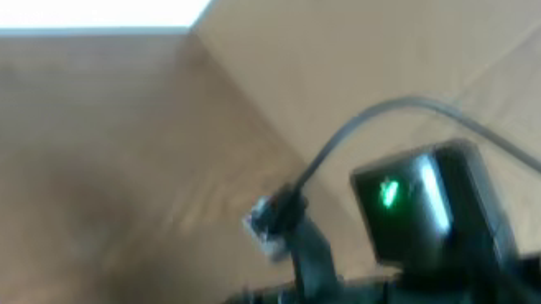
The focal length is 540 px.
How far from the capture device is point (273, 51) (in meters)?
0.963

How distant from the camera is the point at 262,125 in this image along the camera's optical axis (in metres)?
0.962

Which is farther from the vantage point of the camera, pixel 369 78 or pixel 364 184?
pixel 369 78

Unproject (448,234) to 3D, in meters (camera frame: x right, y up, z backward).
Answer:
(0.094, -0.045, -0.305)

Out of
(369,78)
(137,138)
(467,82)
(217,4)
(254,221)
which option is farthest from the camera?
(217,4)

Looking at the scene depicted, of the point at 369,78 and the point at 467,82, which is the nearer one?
the point at 467,82

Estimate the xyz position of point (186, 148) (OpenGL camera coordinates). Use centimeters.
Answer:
(-12.0, 0.5, -75.3)

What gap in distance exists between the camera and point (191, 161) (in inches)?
29.16

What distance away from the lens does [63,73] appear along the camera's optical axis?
0.676 m

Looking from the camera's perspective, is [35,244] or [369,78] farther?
[369,78]

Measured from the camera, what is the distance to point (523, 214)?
2.770 feet

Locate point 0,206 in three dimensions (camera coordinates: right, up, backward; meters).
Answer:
(-0.256, -0.050, -0.472)

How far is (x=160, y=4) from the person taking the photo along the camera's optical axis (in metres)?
0.893

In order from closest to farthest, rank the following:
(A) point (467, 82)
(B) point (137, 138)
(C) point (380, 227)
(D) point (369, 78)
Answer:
(C) point (380, 227) → (B) point (137, 138) → (A) point (467, 82) → (D) point (369, 78)

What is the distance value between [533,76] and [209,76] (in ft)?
1.589

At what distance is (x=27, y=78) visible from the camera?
2.034 feet

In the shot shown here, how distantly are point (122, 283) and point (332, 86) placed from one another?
21.27 inches

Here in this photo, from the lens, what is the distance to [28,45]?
0.664m

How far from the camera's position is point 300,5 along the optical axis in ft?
3.053

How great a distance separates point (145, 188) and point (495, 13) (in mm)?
543

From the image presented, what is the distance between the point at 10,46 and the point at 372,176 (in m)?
0.522

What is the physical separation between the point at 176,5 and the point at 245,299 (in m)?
0.701

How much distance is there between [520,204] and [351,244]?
245mm
